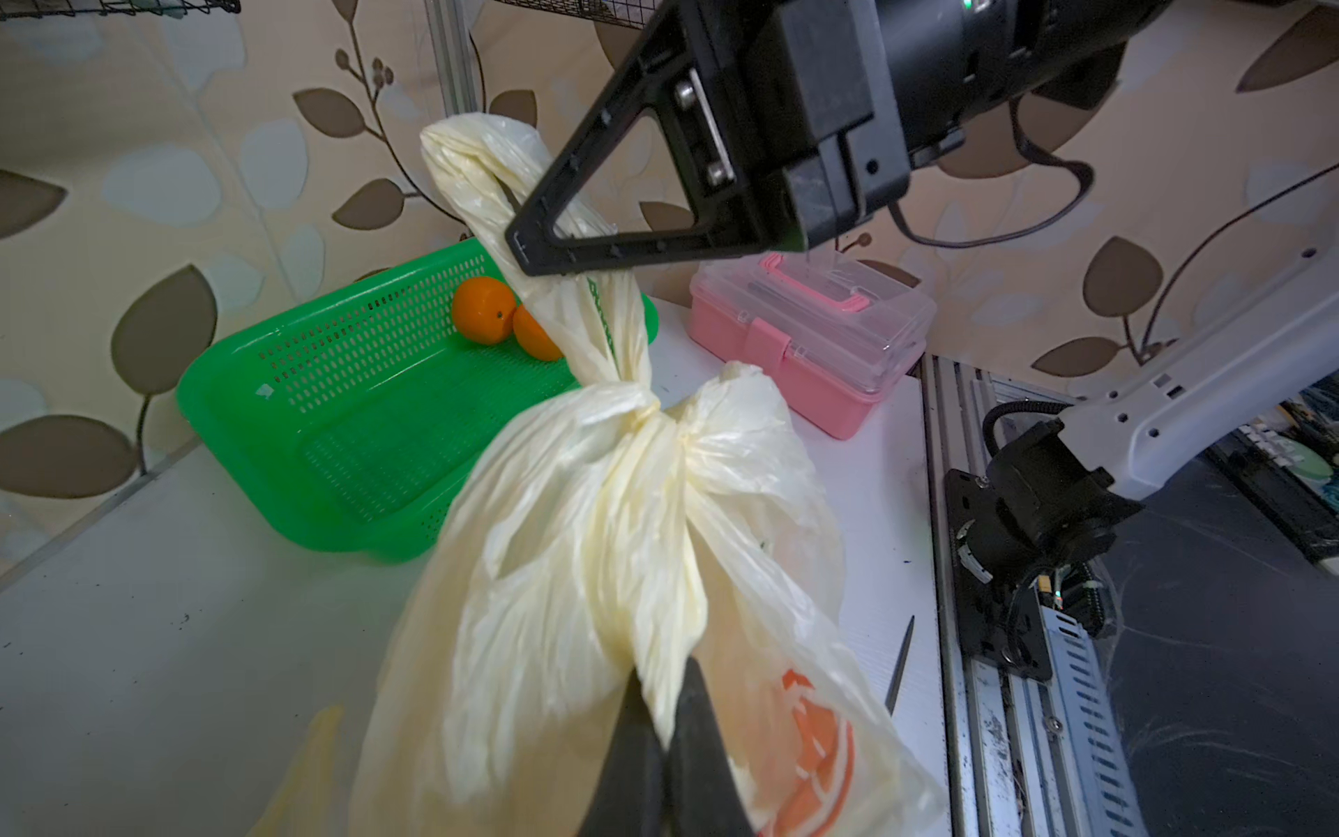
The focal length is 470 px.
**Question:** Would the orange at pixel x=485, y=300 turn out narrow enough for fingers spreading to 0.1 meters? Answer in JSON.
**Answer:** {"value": true}

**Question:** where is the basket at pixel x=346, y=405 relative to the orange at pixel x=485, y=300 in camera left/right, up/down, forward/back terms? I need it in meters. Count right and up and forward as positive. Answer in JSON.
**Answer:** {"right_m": -0.13, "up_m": -0.11, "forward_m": -0.05}

